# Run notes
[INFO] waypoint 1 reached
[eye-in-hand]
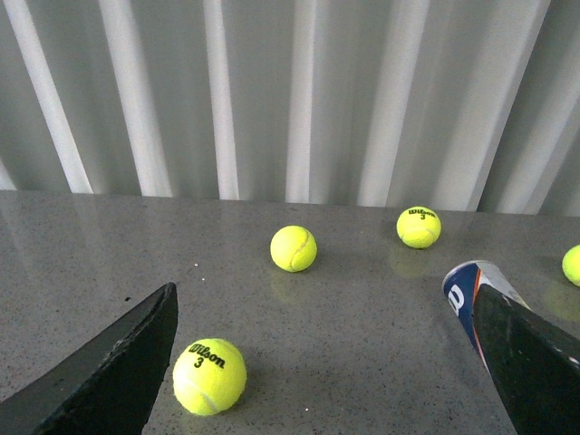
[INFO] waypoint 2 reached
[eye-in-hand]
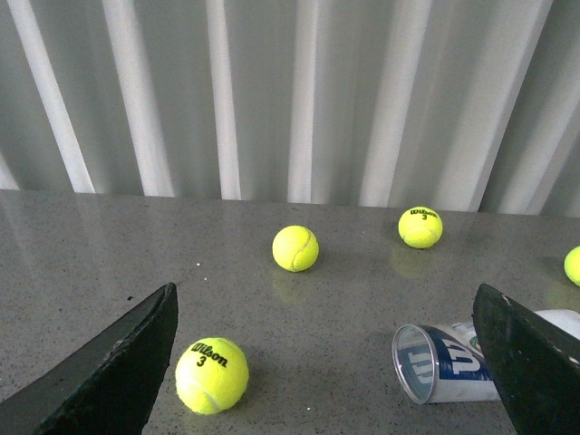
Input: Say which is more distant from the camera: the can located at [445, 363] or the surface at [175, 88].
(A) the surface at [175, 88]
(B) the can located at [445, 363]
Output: (A) the surface at [175, 88]
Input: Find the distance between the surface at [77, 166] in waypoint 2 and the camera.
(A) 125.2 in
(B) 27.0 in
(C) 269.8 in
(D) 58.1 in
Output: (B) 27.0 in
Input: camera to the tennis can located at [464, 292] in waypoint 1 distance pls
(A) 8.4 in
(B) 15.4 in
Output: (B) 15.4 in
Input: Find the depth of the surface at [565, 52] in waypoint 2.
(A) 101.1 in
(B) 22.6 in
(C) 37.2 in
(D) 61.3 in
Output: (B) 22.6 in
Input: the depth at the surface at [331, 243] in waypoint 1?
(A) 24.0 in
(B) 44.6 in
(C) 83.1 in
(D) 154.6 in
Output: (A) 24.0 in
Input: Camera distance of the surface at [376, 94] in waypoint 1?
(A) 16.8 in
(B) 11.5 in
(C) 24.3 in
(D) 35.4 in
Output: (C) 24.3 in
